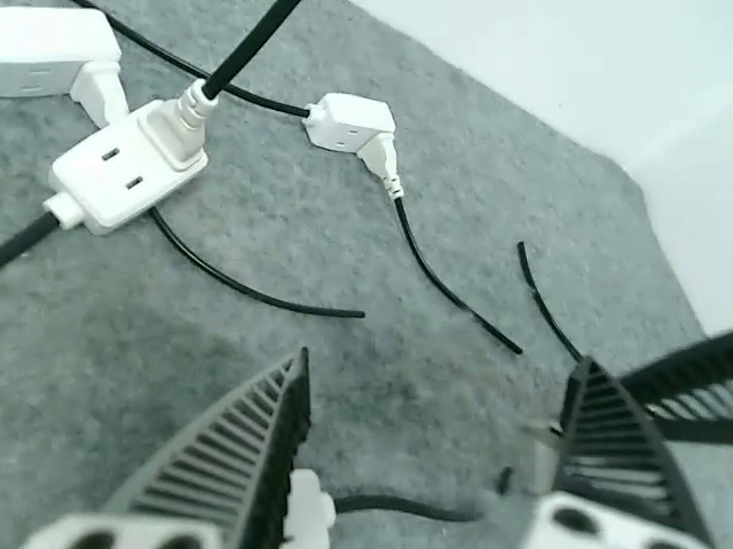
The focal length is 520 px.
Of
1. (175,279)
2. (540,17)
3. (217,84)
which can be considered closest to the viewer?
(217,84)

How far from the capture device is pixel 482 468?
10.19 inches

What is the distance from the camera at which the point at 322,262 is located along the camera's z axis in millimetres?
258

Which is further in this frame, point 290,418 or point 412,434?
point 412,434

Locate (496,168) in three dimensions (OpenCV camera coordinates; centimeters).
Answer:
(11.5, -9.4, 44.8)

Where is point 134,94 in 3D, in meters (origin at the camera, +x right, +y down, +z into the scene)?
(-0.104, -0.083, 0.235)

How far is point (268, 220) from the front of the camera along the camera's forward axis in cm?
24.9

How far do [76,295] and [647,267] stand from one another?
1.890 ft

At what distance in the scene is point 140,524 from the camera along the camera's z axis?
71mm

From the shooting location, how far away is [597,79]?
56.4cm

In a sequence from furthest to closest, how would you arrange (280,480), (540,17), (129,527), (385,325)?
1. (540,17)
2. (385,325)
3. (280,480)
4. (129,527)

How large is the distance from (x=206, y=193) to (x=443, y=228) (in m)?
0.170

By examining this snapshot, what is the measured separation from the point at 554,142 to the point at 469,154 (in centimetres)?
20.9

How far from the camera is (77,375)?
164 mm

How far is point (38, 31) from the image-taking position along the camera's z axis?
0.601 ft

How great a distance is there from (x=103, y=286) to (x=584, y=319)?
356 mm

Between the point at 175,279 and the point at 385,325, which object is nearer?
the point at 175,279

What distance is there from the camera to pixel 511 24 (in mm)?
483

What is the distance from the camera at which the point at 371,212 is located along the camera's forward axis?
1.001 ft

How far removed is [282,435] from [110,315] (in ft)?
0.375

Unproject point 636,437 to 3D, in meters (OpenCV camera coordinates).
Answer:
(0.045, 0.027, 0.086)

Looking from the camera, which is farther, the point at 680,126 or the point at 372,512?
the point at 680,126

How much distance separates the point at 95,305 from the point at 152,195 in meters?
0.044
